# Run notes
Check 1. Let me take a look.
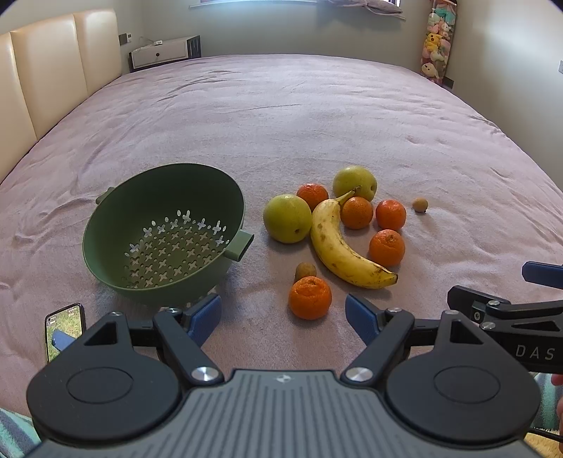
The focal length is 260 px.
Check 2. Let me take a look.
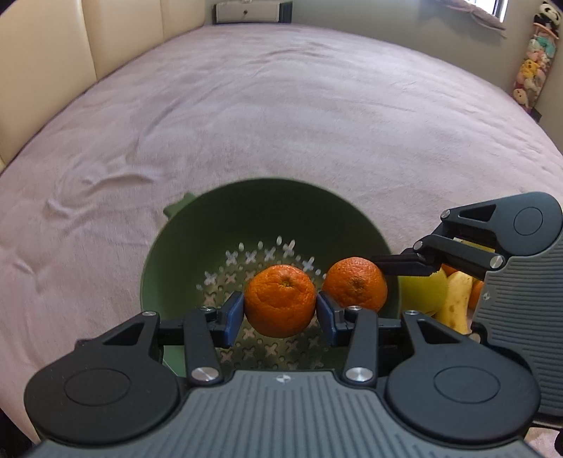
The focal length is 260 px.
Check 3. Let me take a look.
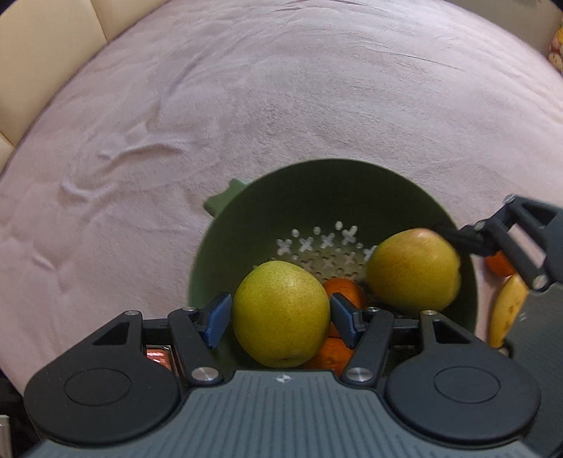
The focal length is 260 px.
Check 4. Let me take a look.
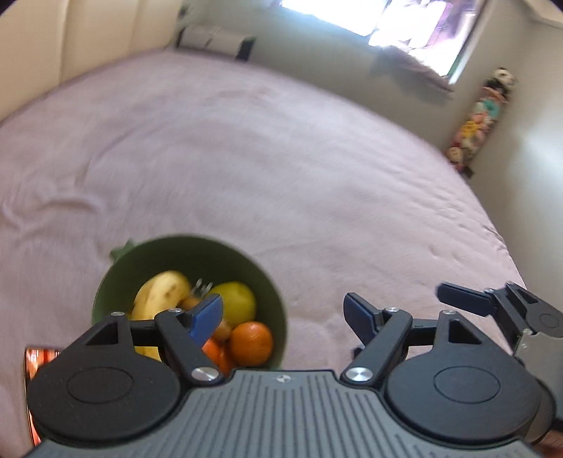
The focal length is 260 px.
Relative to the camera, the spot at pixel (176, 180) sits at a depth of 45 centimetres.
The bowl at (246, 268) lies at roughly 29 centimetres from the camera.
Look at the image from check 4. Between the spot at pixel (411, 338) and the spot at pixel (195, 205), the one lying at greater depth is the spot at pixel (195, 205).
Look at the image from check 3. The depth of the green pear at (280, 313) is 13 centimetres.
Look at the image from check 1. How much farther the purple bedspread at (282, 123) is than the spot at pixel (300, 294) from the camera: 33 centimetres.
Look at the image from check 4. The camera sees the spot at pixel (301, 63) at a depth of 182 centimetres.
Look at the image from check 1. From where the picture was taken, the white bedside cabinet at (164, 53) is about 142 centimetres away.
